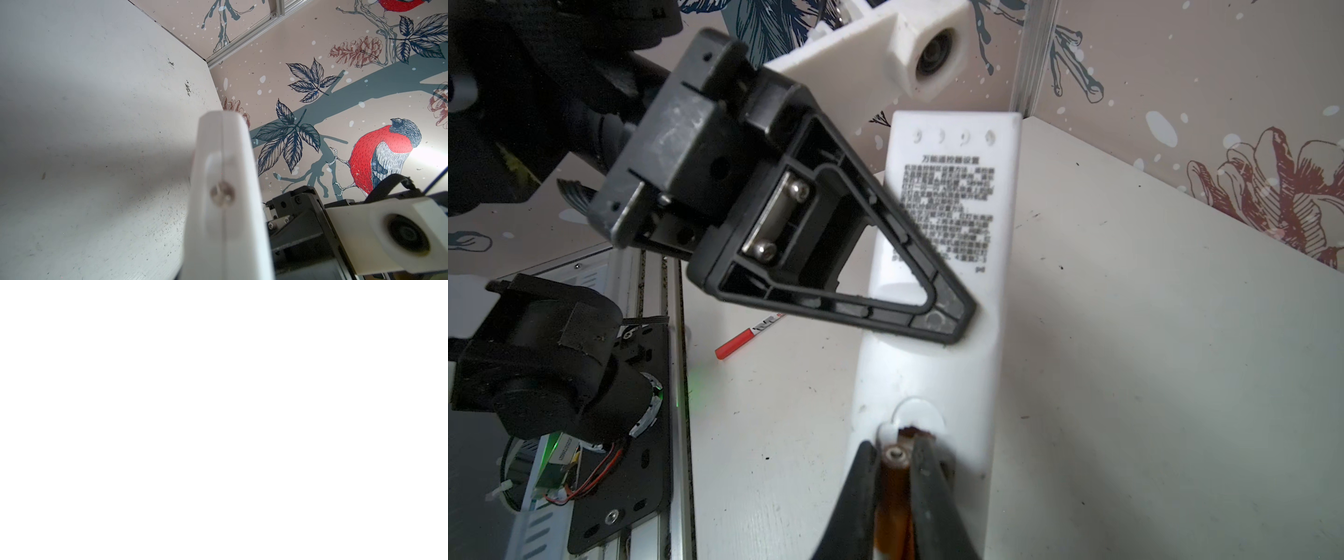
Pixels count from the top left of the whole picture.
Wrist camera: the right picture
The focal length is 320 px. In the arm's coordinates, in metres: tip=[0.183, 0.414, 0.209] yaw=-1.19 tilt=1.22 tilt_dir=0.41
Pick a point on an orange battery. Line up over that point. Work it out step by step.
Orange battery: at (896, 489)
Going straight down, the gripper lands at: (891, 455)
Offset right in the image ≈ 0.003 m
Offset up in the image ≈ -0.010 m
Image right, in the arm's axes = (cos(yaw), sin(yaw)) = (cos(-1.19), sin(-1.19)) = (0.372, -0.928)
Image up, in the arm's axes = (-sin(yaw), cos(yaw)) = (0.928, 0.372)
Move = offset right × image right + offset up × image up = 0.003 × (0.372, -0.928) + (-0.010) × (0.928, 0.372) = (-0.008, -0.007) m
Goal = tip + move = (0.183, 0.414) + (-0.008, -0.007) = (0.175, 0.407) m
Length of the move = √((-0.008)² + (-0.007)²) = 0.011 m
Lined up before moving (within 0.02 m)? 0.011 < 0.02, so yes
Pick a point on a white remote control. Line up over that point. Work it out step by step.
White remote control: at (957, 203)
Going straight down, the gripper lands at: (891, 455)
Offset right in the image ≈ 0.026 m
Offset up in the image ≈ 0.063 m
Image right, in the arm's axes = (cos(yaw), sin(yaw)) = (cos(-1.19), sin(-1.19)) = (0.372, -0.928)
Image up, in the arm's axes = (-sin(yaw), cos(yaw)) = (0.928, 0.372)
Move = offset right × image right + offset up × image up = 0.026 × (0.372, -0.928) + 0.063 × (0.928, 0.372) = (0.068, -0.001) m
Goal = tip + move = (0.183, 0.414) + (0.068, -0.001) = (0.251, 0.413) m
Length of the move = √(0.068² + (-0.001)²) = 0.068 m
Lined up before moving (within 0.02 m)? 0.068 ≥ 0.02, so no
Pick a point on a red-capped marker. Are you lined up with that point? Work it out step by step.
Red-capped marker: at (748, 337)
Going straight down, the gripper lands at: (891, 455)
Offset right in the image ≈ -0.178 m
Offset up in the image ≈ 0.171 m
Image right, in the arm's axes = (cos(yaw), sin(yaw)) = (cos(-1.19), sin(-1.19)) = (0.372, -0.928)
Image up, in the arm's axes = (-sin(yaw), cos(yaw)) = (0.928, 0.372)
Move = offset right × image right + offset up × image up = -0.178 × (0.372, -0.928) + 0.171 × (0.928, 0.372) = (0.092, 0.229) m
Goal = tip + move = (0.183, 0.414) + (0.092, 0.229) = (0.275, 0.643) m
Length of the move = √(0.092² + 0.229²) = 0.247 m
Lined up (within 0.02 m)? 0.247 ≥ 0.02, so no
